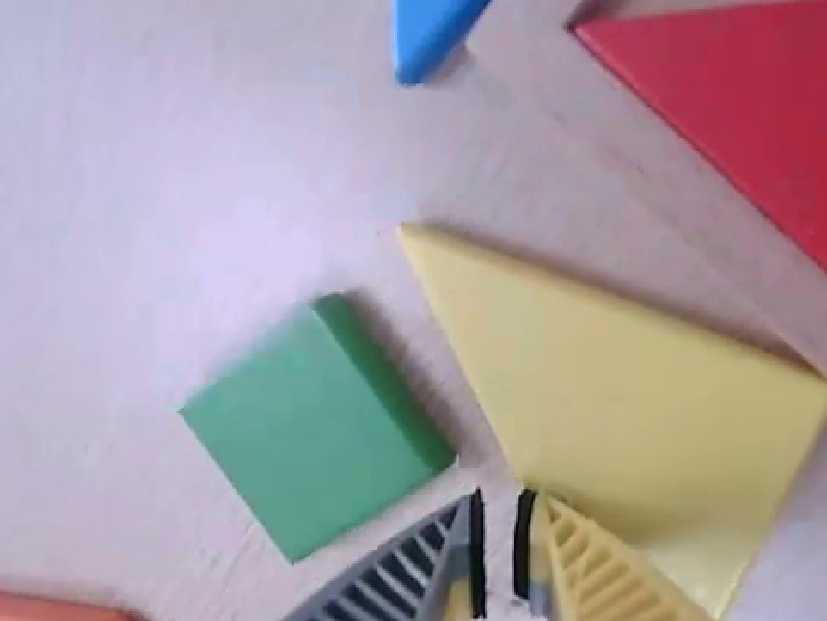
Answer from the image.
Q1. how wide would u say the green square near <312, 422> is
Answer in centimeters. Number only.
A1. 3.6

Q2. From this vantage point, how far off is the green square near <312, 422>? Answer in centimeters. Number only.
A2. 12.9

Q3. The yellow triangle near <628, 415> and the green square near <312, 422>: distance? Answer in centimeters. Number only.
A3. 5.2

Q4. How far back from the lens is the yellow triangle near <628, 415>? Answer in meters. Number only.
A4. 0.122

